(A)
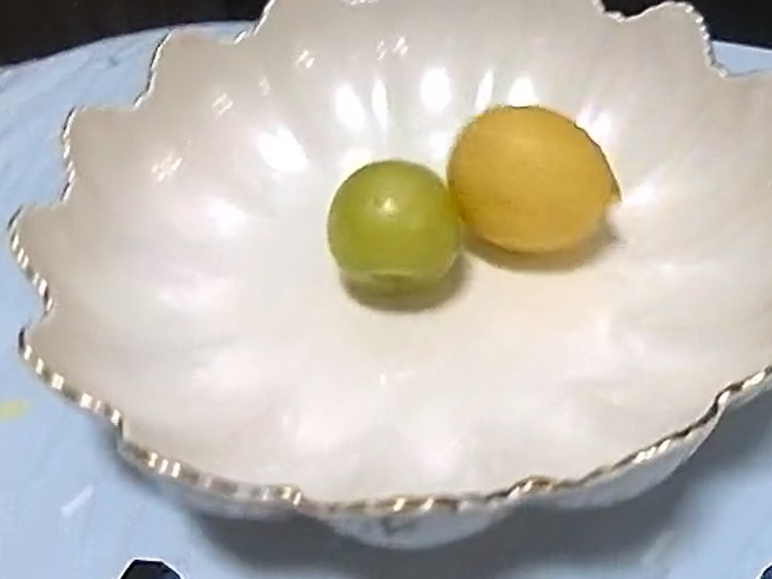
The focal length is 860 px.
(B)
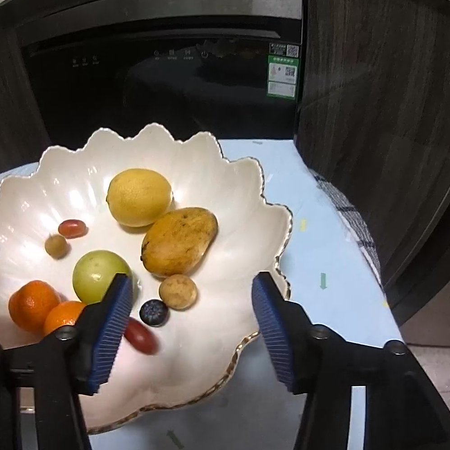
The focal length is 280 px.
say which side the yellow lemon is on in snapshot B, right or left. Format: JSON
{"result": "left"}
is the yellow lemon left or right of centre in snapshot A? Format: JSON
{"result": "right"}
